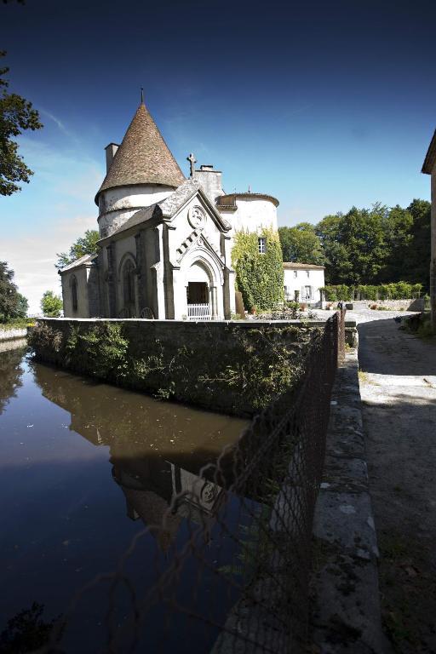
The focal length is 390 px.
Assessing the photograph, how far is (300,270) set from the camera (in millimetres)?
46250

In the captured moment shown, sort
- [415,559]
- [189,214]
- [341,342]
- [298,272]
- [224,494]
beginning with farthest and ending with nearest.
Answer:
[298,272] → [189,214] → [341,342] → [415,559] → [224,494]

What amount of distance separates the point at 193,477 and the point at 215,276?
13592 millimetres

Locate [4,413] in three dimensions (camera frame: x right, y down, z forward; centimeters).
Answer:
(-743, 301, 1373)

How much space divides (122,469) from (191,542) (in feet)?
27.5

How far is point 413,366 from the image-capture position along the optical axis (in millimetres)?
10766

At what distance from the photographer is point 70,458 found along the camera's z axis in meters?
9.50

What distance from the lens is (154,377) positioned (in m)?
14.2

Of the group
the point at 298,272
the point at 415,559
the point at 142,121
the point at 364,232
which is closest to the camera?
the point at 415,559

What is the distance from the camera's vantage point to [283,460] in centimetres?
643

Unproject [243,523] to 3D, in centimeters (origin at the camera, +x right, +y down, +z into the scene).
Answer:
(40, 316, 634)

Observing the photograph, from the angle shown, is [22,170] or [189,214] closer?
[22,170]

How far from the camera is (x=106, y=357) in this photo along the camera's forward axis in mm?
15805

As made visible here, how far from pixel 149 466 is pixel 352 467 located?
20.9ft

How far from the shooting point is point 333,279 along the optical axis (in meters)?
56.2

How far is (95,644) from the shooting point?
4336mm

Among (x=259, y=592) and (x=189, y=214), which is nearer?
(x=259, y=592)

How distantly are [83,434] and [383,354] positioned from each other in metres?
9.77

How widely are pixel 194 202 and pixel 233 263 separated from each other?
30.5ft

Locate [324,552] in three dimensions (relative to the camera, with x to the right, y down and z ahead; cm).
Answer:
(68, 144, 252)

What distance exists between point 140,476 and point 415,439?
5689mm

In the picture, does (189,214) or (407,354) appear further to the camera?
(189,214)

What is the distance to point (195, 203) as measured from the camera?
19.8 meters
